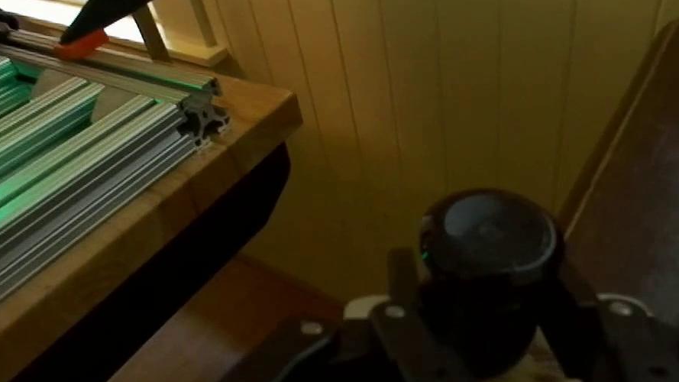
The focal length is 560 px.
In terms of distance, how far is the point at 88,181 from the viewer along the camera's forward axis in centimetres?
33.4

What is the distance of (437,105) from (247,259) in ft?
2.866

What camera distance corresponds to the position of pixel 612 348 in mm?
100

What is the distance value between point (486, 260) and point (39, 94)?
385mm

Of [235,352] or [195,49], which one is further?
[235,352]

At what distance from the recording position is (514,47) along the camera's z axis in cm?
63.4

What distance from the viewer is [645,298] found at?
0.205m

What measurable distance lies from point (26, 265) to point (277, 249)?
103.3 cm

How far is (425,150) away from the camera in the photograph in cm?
82.5

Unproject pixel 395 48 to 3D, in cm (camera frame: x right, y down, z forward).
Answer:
(7.4, -18.8, 74.5)

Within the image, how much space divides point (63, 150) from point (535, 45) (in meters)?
0.486

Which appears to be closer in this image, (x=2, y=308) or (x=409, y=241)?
(x=2, y=308)

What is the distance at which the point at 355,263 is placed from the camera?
1.158 meters

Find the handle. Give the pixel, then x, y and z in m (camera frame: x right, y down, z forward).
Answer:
[496, 231], at (0.042, 0.011, 0.147)

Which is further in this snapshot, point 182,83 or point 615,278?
point 182,83

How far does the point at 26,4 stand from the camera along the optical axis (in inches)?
52.96

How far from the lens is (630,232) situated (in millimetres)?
231

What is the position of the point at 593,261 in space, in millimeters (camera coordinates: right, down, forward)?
(105, 29, 223)
